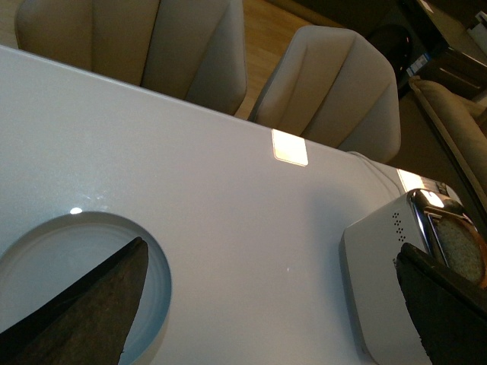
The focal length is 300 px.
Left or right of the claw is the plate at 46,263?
left
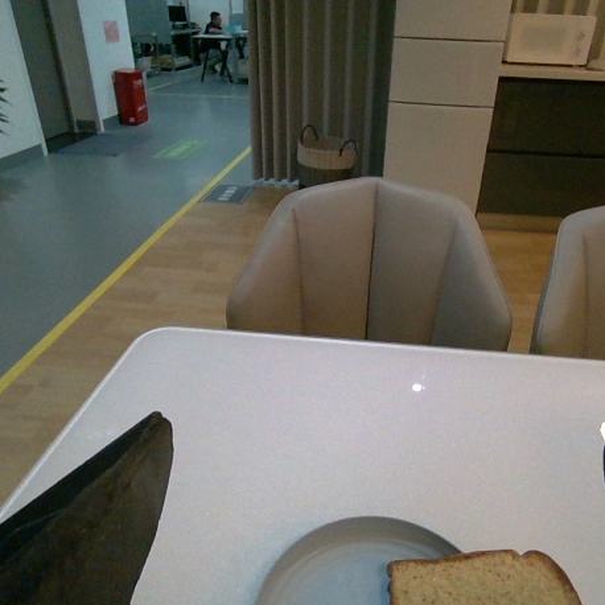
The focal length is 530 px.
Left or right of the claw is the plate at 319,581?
left
